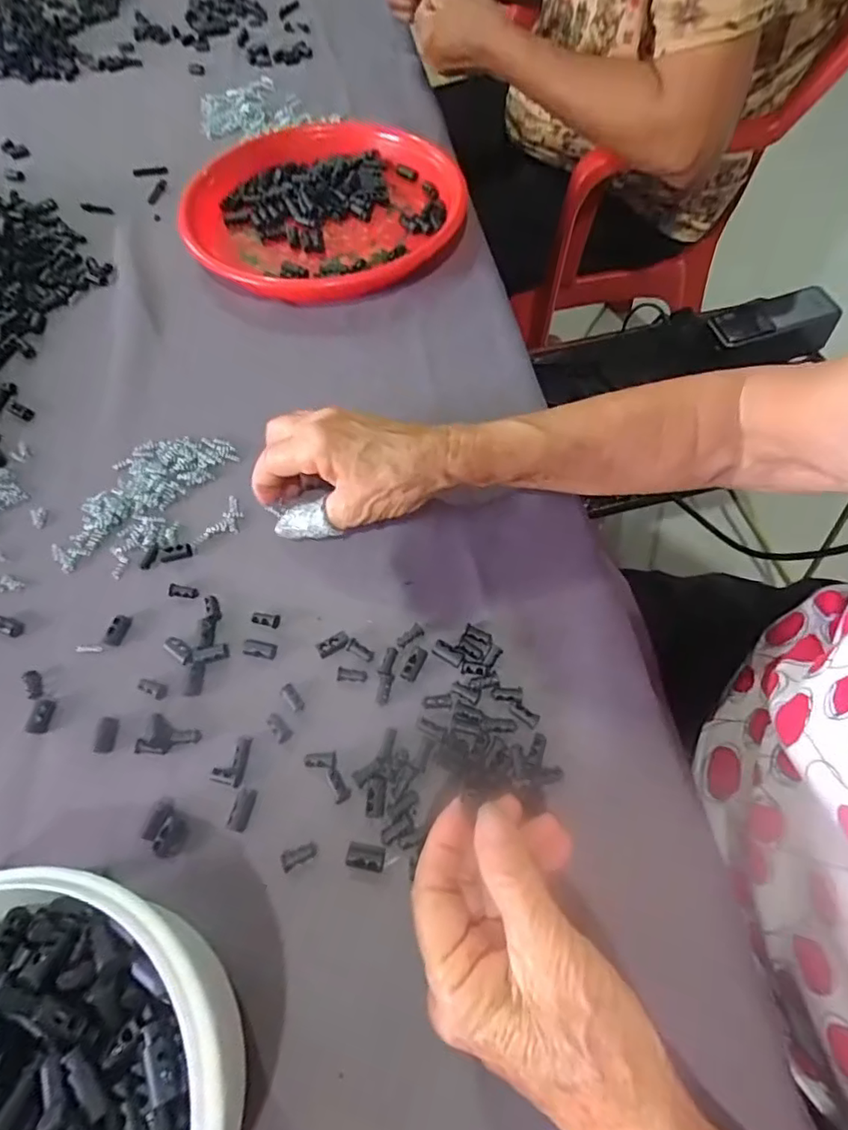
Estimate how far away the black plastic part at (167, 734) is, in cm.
30.4
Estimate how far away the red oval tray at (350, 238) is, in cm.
52.0
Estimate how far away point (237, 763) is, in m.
0.297
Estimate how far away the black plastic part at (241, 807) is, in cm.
28.8
